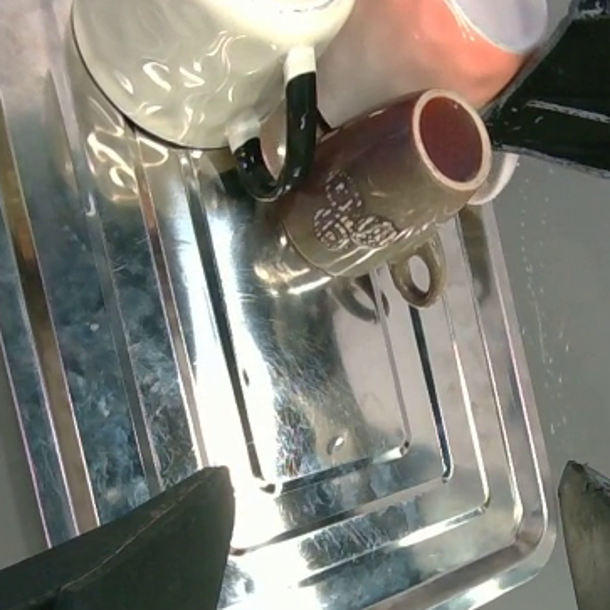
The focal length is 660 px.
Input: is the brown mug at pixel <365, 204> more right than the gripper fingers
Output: No
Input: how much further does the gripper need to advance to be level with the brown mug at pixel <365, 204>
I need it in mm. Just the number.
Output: 150
